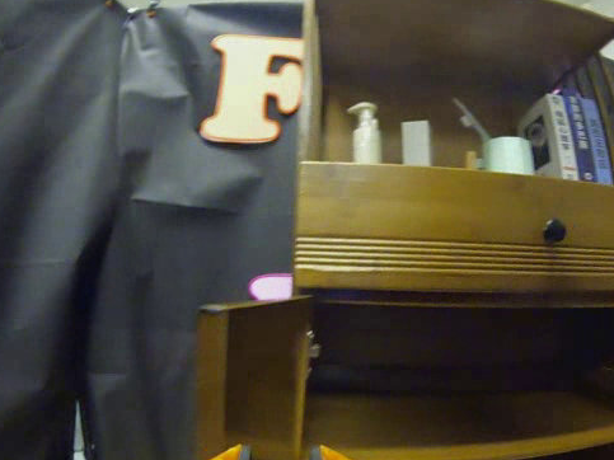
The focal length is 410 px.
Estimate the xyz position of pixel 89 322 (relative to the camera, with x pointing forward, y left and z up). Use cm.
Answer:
(52.1, 31.8, -14.8)

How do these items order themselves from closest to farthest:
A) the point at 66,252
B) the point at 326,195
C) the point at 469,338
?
the point at 326,195, the point at 66,252, the point at 469,338

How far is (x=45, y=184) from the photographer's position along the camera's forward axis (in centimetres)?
47.2

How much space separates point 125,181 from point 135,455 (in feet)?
1.680

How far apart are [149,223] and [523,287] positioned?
546 mm

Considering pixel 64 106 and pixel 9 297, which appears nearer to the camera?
pixel 9 297

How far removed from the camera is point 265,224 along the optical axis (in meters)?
0.710

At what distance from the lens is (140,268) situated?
596mm

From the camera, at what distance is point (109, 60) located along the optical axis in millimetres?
675

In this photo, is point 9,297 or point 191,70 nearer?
point 9,297

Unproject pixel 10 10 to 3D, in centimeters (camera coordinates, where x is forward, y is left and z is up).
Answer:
(43.7, 46.8, 42.7)

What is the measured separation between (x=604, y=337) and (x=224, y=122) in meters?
0.805

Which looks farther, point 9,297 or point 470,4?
point 470,4

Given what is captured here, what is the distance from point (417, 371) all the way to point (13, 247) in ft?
2.115

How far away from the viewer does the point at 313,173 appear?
1.181ft

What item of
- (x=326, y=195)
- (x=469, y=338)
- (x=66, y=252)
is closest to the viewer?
(x=326, y=195)

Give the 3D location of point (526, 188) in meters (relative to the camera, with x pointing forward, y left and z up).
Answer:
(0.345, -0.208, 0.048)

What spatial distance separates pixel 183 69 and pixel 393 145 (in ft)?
1.508

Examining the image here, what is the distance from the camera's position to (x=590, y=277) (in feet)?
1.057

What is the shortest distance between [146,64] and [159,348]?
62.7cm

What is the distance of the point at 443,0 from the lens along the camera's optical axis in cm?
52.9

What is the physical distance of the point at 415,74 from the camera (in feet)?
2.387

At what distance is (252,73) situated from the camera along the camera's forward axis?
0.790 m
